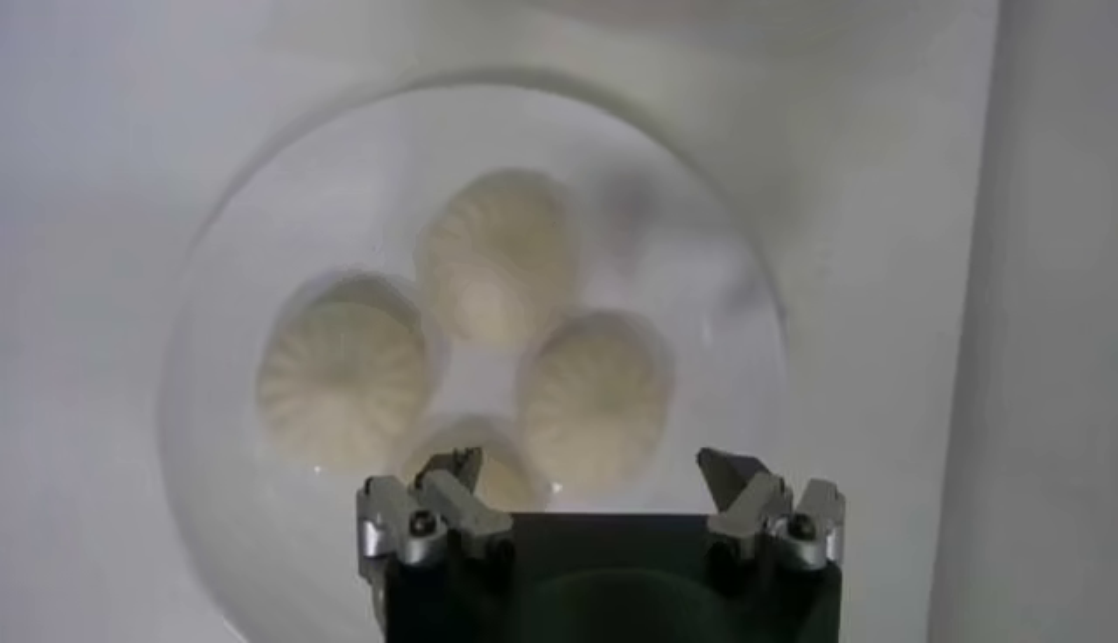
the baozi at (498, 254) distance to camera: 29.6 centimeters
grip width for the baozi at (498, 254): 8.4 centimeters
